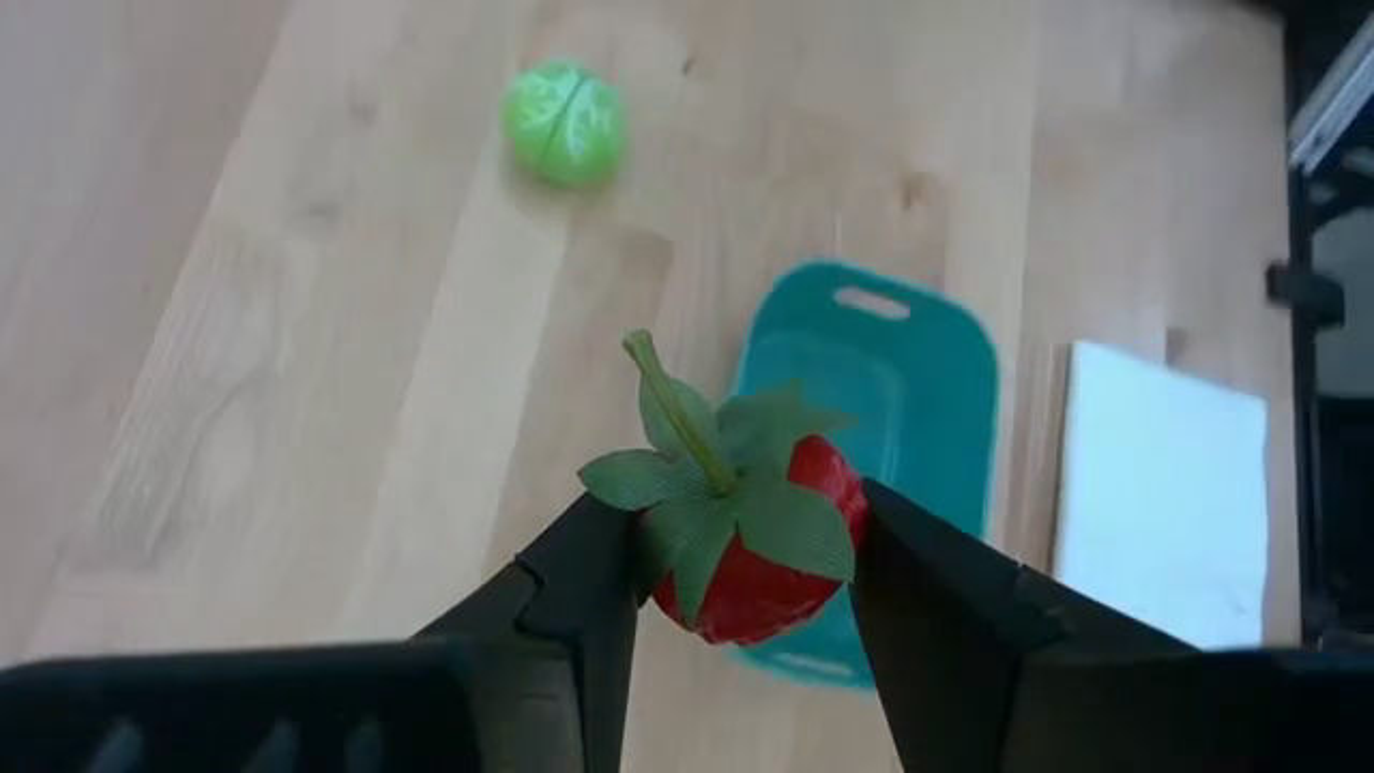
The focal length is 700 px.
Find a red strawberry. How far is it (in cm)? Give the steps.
Pixel: (746, 494)
Opposite edges: (676, 619), (763, 395)
Apparent size = sqrt((763 - 676)^2 + (619 - 395)^2) = 240 px
True size: about 3.1 cm
Depth = focal length * true size / apparent size = 700 * 3.1 / 240 = 9.0 cm
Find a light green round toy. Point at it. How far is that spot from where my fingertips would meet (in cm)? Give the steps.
Where the fingertips would meet: pixel (756, 515), depth: about 11.0 cm
Light green round toy: pixel (561, 110), depth: about 26.9 cm
Forward = object depth - fingertip depth = 26.9 - 11.0 = 15.9 cm
Right of the fingertips: about -6.1 cm
Down from the fingertips: about -12.9 cm
Straight-line distance = sqrt(forward^2 + right^2 + down^2) = sqrt(15.9^2 + (-6.1)^2 + (-12.9)^2) = 21.4 cm
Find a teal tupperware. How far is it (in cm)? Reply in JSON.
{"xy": [885, 351], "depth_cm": 30.9}
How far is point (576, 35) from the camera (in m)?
0.317
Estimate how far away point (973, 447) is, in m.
0.282
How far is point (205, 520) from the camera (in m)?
0.245
